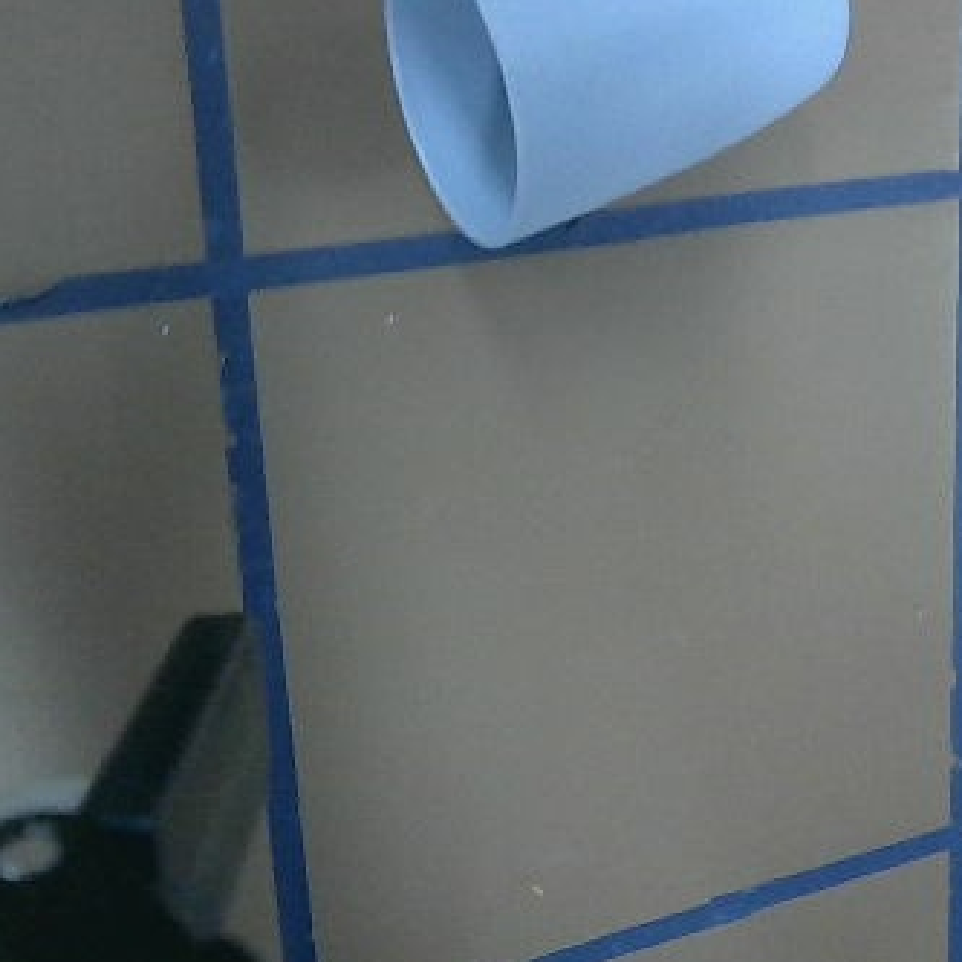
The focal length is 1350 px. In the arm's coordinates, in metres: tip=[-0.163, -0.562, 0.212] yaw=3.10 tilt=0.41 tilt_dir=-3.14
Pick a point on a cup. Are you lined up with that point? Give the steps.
Cup: pixel (585, 50)
Going straight down, the gripper lands at: (290, 311)
Offset right in the image ≈ 0.056 m
Offset up in the image ≈ 0.067 m
Image right, in the arm's axes = (cos(yaw), sin(yaw)) = (cos(3.10), sin(3.10)) = (-0.999, 0.042)
Image up, in the arm's axes = (-sin(yaw), cos(yaw)) = (-0.042, -0.999)
Move = offset right · image right + offset up · image up = 0.056 · (-0.999, 0.042) + 0.067 · (-0.042, -0.999) = (-0.059, -0.065) m
Target = tip + move = (-0.163, -0.562) + (-0.059, -0.065) = (-0.222, -0.627) m
Distance to move = √((-0.059)² + (-0.065)²) = 0.088 m
Lined up (within 0.02 m)? 0.088 ≥ 0.02, so no
